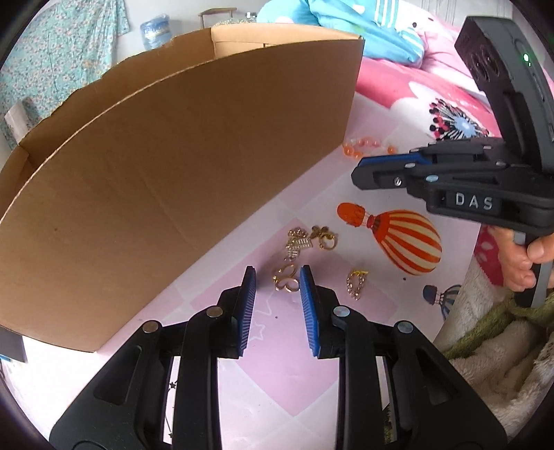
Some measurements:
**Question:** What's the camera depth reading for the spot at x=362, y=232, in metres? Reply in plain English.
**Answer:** The camera sees the spot at x=362, y=232 at a depth of 0.14 metres.

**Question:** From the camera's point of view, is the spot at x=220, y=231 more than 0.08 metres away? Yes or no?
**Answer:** yes

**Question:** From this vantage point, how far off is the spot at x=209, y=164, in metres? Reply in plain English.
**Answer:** In camera coordinates, the spot at x=209, y=164 has a depth of 0.09 metres.

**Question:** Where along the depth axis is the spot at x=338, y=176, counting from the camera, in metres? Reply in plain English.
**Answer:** The spot at x=338, y=176 lies at roughly 0.17 metres from the camera.

